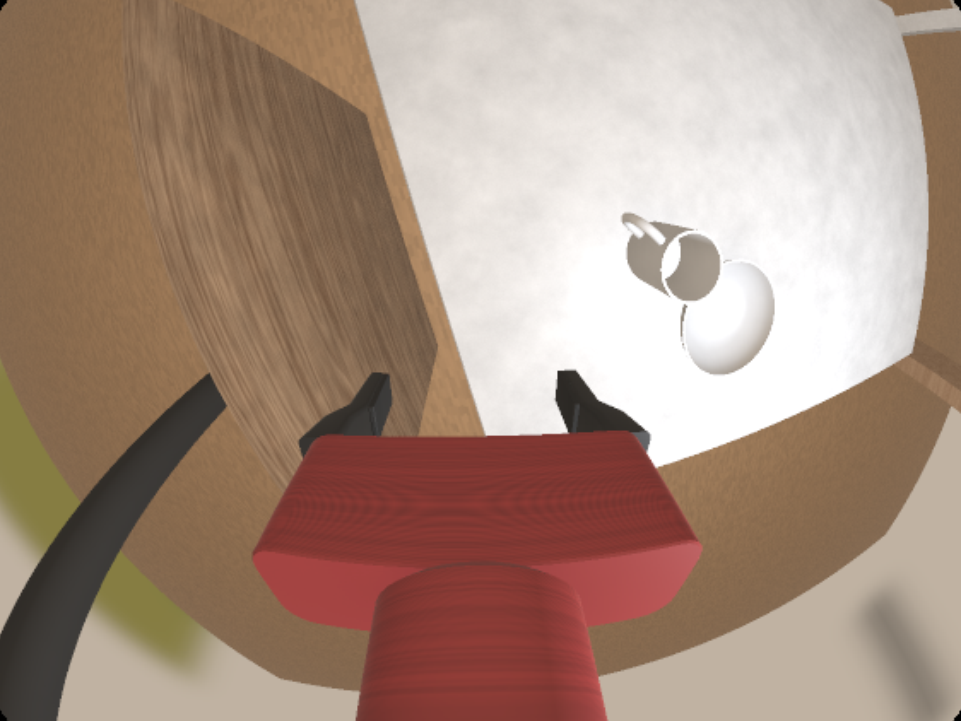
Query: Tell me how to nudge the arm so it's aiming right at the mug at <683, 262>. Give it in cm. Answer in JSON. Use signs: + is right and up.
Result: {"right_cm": 23.7, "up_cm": 3.0}
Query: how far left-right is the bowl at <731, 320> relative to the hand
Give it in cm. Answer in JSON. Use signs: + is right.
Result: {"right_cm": 33.4}
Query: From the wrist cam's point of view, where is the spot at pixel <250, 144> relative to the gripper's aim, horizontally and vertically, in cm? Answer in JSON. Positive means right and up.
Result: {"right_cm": -27.7, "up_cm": 18.4}
